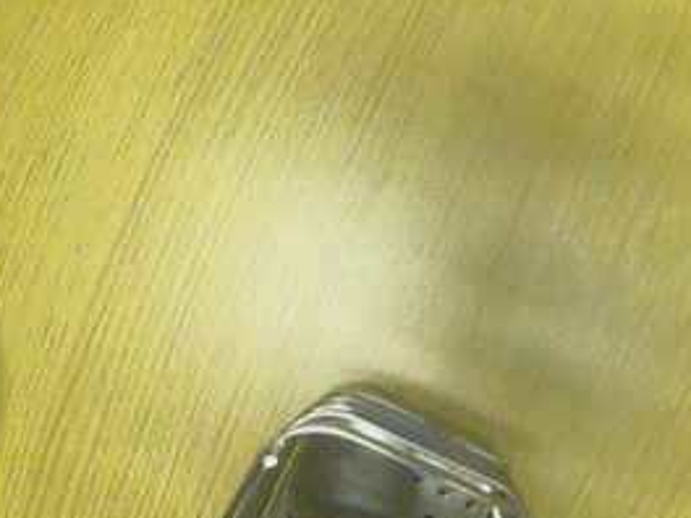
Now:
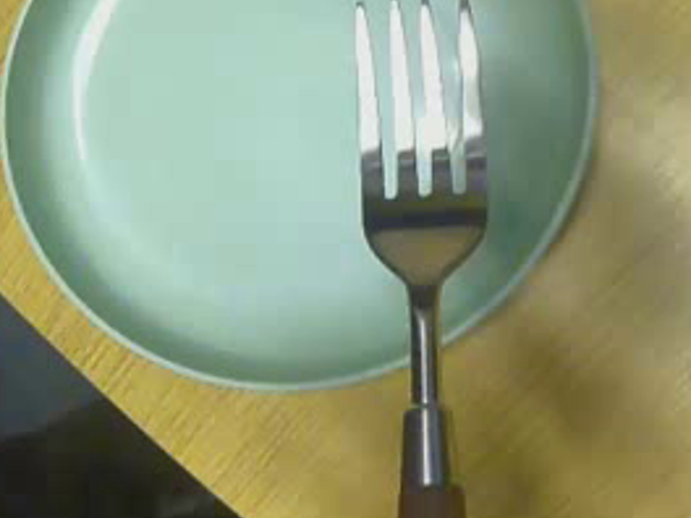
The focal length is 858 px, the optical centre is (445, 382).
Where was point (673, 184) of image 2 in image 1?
[63, 339]
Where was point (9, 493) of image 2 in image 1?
out of view
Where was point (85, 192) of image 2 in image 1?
out of view
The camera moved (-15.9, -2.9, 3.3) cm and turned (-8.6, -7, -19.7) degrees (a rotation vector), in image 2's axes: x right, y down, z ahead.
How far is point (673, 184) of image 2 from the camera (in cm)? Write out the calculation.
In image 1: (63, 339)
Lens distortion: too large to triangulate
Depth by eye ~ 27.0 cm
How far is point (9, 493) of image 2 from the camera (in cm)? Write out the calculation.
In image 1: out of view, so can't triangulate
Depth by eye ~ 48.5 cm
